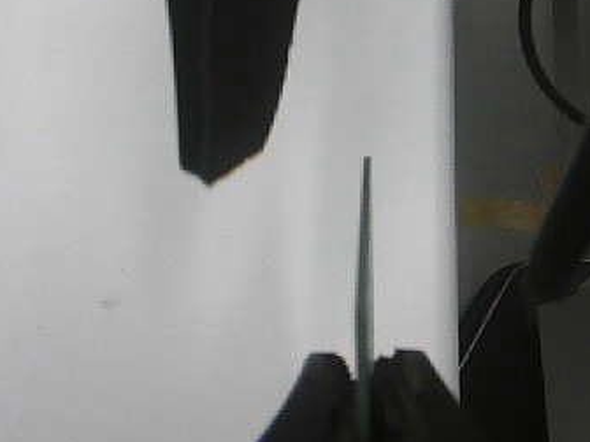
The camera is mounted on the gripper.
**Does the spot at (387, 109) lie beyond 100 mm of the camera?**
yes

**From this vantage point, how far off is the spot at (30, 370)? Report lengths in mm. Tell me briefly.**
272 mm.

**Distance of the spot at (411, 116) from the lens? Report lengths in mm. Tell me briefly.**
About 302 mm from the camera.

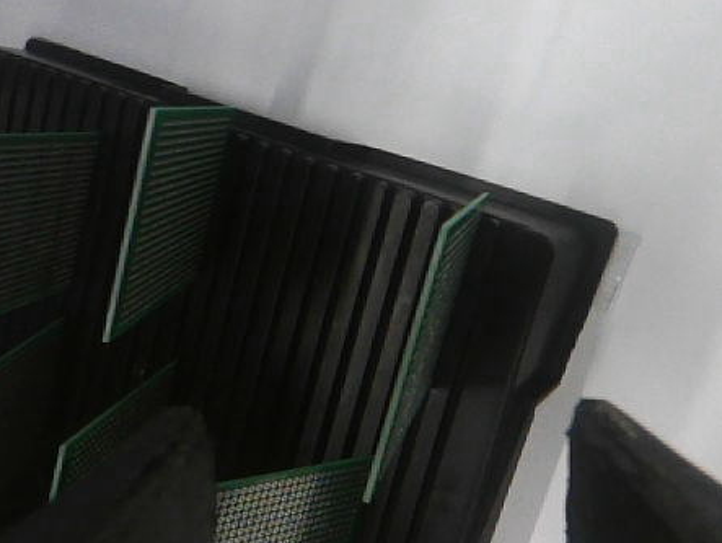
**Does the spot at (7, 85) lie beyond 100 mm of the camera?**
yes

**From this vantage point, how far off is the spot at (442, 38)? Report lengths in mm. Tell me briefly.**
271 mm.

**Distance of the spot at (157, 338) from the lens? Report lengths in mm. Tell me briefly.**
About 282 mm from the camera.

